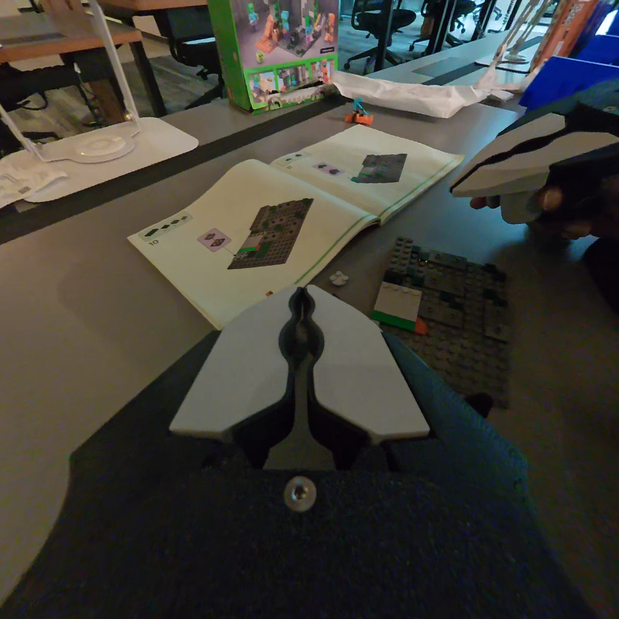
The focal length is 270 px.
Kindly provide the distance between the point at (154, 106) and the open instruction booklet located at (279, 221). I need it in millimetres. Answer in a sentence.
From the point at (154, 106) to the open instruction booklet located at (279, 221) it is 1944mm.

What's the range from the camera to the open instruction booklet located at (279, 221)? I need it in millimetres. Answer in a sentence.
From the viewpoint of this photo, the open instruction booklet located at (279, 221) is 270mm away.

From the camera, how far is the grey Lego baseplate located at (454, 351)? I need it in millimetres. Answer in a sentence.
In this image, the depth of the grey Lego baseplate located at (454, 351) is roughly 195mm.

Estimate the camera's range to the Lego box located at (279, 43). I need it in millimetres. Answer in a sentence.
From the viewpoint of this photo, the Lego box located at (279, 43) is 427mm away.

What is the distance between the camera and the point at (401, 145)? I need it in millimetres. Answer in a sentence.
The point at (401, 145) is at a depth of 394mm.

Tell me the distance between the camera and the point at (139, 95). I need it in millimetres. Answer in a sentence.
In this image, the depth of the point at (139, 95) is roughly 2530mm.

